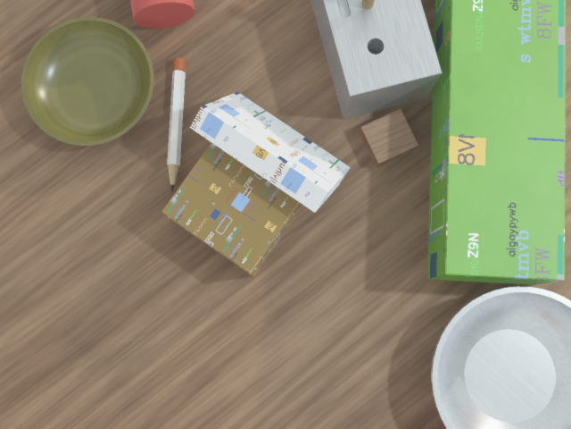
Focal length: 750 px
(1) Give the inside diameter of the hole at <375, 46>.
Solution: approximately 1.3 cm
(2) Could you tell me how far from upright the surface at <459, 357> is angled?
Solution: approximately 60°
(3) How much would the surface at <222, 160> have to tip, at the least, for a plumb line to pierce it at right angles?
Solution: approximately 0°
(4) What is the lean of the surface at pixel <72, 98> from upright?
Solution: approximately 90°
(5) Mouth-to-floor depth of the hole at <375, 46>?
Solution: approximately 2.4 cm
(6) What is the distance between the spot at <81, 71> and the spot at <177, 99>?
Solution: approximately 8.7 cm
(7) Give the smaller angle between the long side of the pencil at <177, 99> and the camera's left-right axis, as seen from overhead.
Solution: approximately 88°
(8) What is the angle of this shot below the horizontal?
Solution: approximately 82°
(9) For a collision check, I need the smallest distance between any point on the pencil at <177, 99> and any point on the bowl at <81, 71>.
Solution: approximately 1.9 cm
